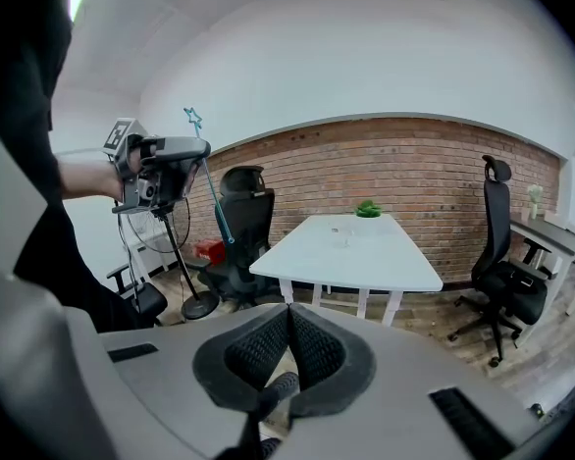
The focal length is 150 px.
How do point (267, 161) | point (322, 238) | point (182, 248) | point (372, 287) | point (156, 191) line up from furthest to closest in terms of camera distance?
1. point (182, 248)
2. point (267, 161)
3. point (322, 238)
4. point (372, 287)
5. point (156, 191)

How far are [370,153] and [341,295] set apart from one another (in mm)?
1230

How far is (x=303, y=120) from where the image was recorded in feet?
2.908

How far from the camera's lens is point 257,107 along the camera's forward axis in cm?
96.0

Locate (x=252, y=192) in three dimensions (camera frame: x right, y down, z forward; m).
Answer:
(-0.201, -0.216, 0.831)

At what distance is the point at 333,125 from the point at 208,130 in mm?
1137

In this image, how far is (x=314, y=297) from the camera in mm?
553

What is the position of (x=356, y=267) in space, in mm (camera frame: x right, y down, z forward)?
(220, 118, 437)

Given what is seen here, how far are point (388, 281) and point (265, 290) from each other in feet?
2.824

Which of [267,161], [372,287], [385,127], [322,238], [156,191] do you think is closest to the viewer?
[156,191]

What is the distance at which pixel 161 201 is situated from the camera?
0.675 feet

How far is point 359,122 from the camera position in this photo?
2.852 feet

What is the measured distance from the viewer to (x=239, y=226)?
842 millimetres

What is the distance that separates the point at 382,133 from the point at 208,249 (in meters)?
1.868

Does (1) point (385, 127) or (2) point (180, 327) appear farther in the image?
(1) point (385, 127)

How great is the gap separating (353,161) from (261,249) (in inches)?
36.23

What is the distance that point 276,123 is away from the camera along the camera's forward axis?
3.145ft

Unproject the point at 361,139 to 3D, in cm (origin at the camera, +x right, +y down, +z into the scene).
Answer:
(53.0, -65.1, 90.9)

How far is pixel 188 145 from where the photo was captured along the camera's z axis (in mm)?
174

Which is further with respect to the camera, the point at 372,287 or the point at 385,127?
the point at 385,127

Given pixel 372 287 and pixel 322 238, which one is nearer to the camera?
pixel 372 287

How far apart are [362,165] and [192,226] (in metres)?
2.093

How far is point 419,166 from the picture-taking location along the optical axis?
2.651 ft
